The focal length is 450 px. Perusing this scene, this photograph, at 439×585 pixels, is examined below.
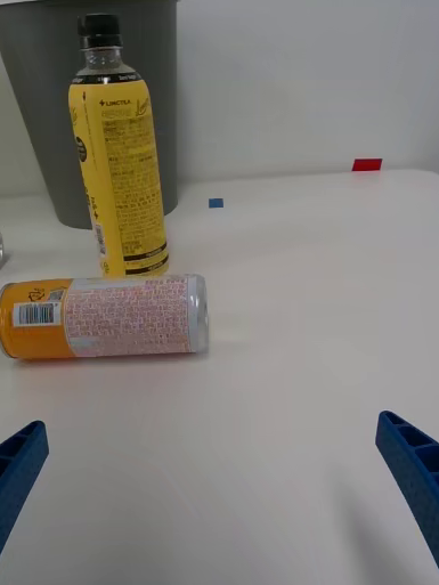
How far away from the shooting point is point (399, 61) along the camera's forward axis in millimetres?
614

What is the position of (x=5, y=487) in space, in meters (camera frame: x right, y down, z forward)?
(-0.053, 0.048, 0.109)

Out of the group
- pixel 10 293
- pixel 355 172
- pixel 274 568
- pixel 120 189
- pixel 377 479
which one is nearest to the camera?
pixel 274 568

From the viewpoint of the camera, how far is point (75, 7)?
39.6 cm

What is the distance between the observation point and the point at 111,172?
348mm

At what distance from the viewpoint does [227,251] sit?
1.483 feet

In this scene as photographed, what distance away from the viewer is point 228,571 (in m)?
0.177

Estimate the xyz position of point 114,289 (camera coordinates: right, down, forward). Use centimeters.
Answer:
(-6.7, -0.2, 28.4)

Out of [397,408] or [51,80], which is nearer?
[397,408]

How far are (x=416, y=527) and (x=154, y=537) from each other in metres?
0.113

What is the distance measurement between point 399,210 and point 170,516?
1.499ft

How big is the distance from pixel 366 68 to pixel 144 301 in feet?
1.718

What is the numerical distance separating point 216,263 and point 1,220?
0.322 meters

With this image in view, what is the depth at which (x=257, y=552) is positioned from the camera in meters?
0.184

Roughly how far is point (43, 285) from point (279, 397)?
0.168 meters

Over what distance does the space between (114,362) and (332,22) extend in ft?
1.756

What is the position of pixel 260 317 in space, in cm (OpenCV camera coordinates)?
(3.1, 1.9, 34.2)

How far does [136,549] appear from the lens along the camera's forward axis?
187mm

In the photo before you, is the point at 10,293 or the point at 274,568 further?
the point at 10,293

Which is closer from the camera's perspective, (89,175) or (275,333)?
(275,333)

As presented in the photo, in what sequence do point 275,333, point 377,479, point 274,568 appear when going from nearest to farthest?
point 274,568
point 377,479
point 275,333

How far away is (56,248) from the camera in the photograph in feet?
1.585

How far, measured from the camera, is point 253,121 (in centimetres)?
64.3
